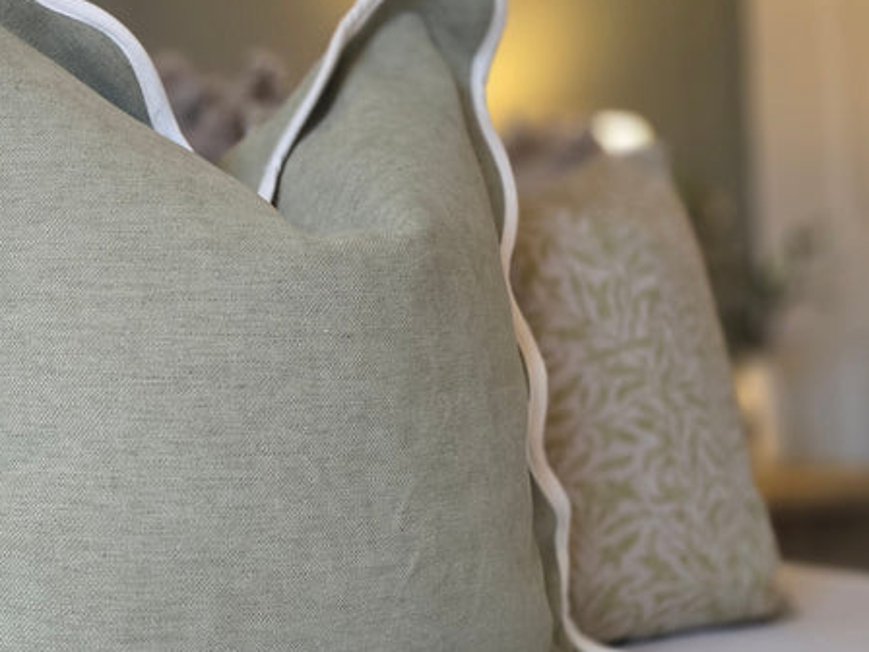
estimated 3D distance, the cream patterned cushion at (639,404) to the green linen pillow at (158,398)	0.51 metres
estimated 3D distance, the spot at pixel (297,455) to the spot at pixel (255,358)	0.06 metres
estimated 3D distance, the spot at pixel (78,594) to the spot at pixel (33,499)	0.06 metres
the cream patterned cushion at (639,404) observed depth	1.59 metres
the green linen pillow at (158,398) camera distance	1.22 metres
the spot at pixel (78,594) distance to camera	1.20 metres
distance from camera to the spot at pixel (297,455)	1.23 metres
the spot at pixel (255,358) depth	1.23 metres
